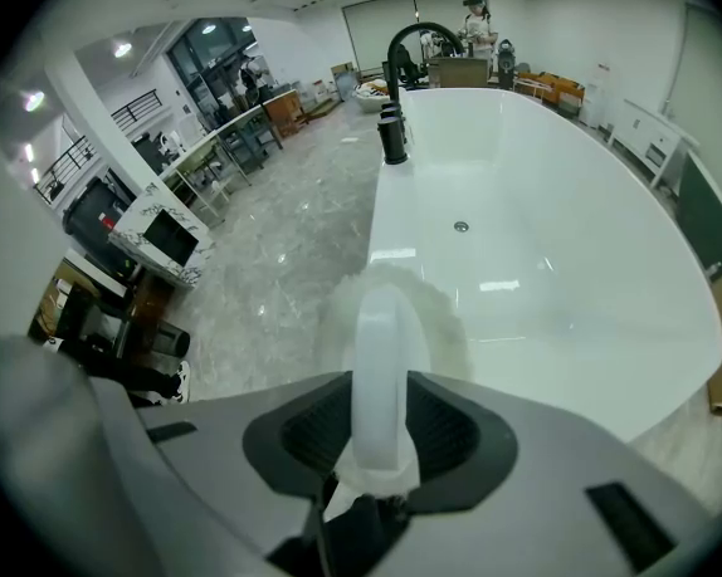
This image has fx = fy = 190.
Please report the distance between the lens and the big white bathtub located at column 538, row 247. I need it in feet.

Close to 1.9 feet.

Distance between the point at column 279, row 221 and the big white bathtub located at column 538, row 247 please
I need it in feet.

Best guess: 5.3 feet.

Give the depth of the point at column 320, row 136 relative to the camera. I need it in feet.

It's 7.5 feet away.

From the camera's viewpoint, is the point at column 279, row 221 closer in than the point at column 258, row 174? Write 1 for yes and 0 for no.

1

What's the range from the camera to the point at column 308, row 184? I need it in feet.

Estimated at 5.1 feet.

